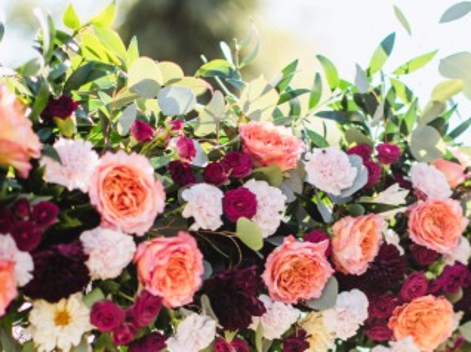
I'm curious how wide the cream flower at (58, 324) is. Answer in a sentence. Edge to edge, the cream flower at (58, 324) spans 6 cm.
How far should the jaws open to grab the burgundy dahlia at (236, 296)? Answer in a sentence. The true width of the burgundy dahlia at (236, 296) is 6 cm.
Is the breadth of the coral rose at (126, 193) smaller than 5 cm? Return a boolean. false
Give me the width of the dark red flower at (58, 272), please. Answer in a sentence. The dark red flower at (58, 272) is roughly 7 cm across.
